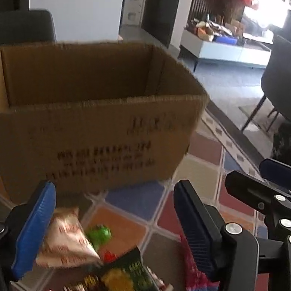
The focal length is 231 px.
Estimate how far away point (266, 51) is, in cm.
252.9
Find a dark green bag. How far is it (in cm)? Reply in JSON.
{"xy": [136, 290], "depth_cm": 18.4}
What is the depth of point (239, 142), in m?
0.414
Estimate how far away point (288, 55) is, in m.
0.985
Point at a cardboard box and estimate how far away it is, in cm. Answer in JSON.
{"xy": [91, 129], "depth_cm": 21.3}
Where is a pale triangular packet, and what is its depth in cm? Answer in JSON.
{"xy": [67, 245], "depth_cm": 20.6}
